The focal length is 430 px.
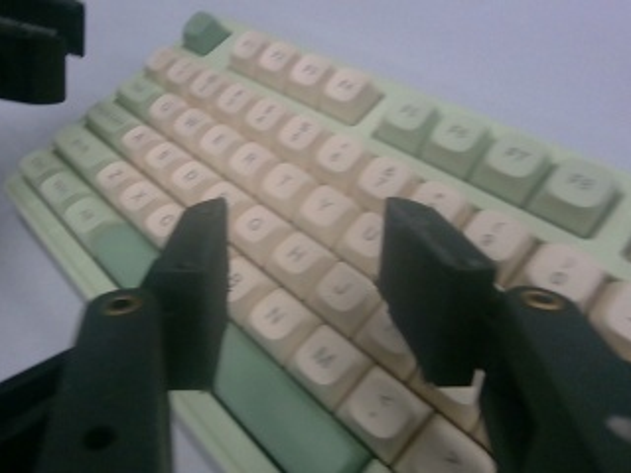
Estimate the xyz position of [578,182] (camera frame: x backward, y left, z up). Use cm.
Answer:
(-12.7, -7.3, 1.5)

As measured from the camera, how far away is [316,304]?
12.7cm

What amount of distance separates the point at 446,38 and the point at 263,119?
13.0 cm

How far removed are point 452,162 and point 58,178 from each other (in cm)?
15.5

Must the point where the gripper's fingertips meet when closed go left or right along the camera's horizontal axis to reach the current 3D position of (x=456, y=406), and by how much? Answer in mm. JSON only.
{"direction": "right", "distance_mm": 35}

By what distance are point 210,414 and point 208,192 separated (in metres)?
0.08

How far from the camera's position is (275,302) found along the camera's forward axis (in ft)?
0.41

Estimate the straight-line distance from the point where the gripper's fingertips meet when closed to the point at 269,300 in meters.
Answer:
0.02

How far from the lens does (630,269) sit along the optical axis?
0.12 m

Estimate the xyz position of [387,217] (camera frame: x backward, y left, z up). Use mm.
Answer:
(-100, -16, 4)

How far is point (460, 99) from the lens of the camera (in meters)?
0.21

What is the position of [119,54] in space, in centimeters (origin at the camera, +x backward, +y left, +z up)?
(-27.8, 13.3, 12.4)

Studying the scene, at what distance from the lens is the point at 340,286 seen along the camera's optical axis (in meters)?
0.13

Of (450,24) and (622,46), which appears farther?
(450,24)

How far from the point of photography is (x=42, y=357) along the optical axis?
6.19 inches

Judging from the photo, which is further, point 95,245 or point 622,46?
point 622,46

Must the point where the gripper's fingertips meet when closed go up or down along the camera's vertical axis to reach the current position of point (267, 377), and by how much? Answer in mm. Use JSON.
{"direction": "down", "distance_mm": 32}

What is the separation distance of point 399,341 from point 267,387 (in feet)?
0.12

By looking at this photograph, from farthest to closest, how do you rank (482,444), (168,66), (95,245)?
(168,66)
(95,245)
(482,444)

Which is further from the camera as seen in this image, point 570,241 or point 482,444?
point 570,241

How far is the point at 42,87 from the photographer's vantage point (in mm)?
139

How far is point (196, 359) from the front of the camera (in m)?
0.08

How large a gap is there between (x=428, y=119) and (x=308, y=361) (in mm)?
90

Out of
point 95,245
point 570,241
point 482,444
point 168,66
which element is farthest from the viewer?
point 168,66

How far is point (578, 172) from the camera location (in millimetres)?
128

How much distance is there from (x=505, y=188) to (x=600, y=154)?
73 mm

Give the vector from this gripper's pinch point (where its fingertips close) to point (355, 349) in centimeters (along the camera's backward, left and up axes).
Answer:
(-0.5, -1.3, -2.4)
